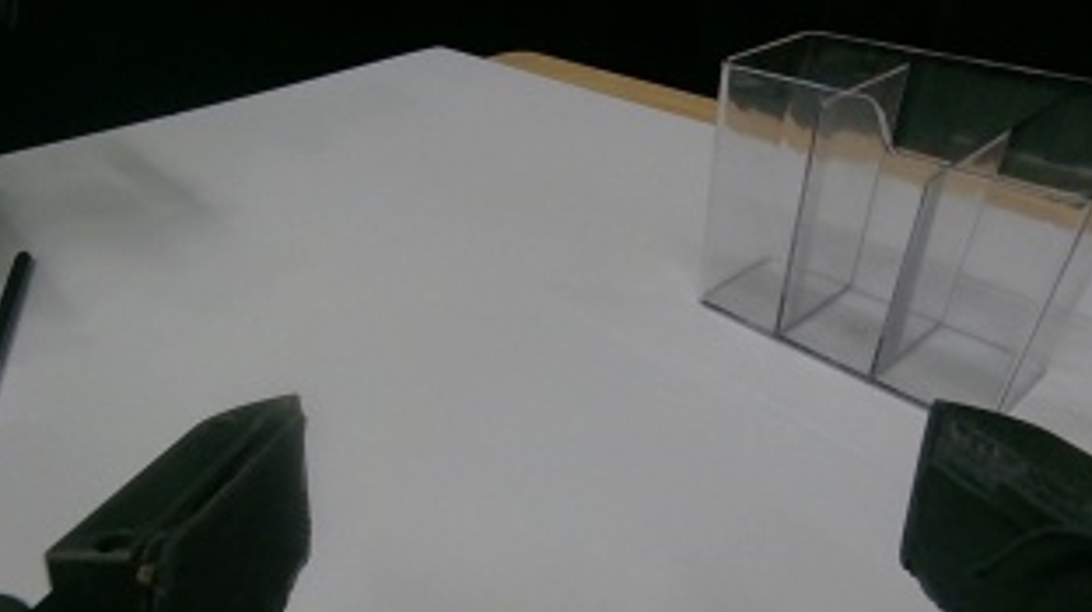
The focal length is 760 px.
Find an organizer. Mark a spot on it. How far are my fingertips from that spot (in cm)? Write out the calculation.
Where the fingertips would meet: pixel (591, 449), depth ≈ 11.2 cm
Organizer: pixel (925, 173), depth ≈ 24.0 cm
Ahead = object depth - fingertip depth = 24.0 - 11.2 = 12.8 cm
Right of the fingertips ≈ 11.6 cm
Down from the fingertips ≈ -8.0 cm
Straight-line distance = √(ahead² + right² + down²) = √(12.8² + 11.6² + (-8.0)²) = 19.0 cm
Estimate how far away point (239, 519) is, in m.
0.07
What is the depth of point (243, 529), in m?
0.07
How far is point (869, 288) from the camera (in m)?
0.27
